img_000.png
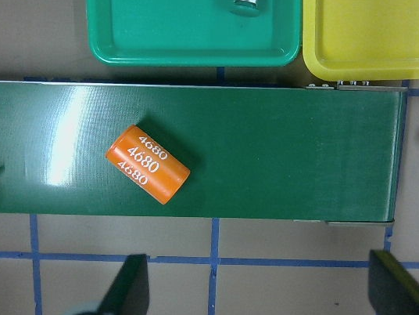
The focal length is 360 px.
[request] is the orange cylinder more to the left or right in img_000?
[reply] left
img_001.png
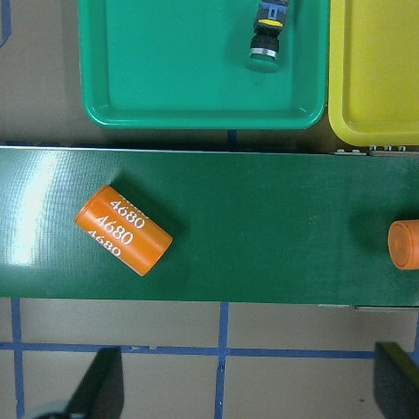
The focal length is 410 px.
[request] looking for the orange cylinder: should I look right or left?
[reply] left
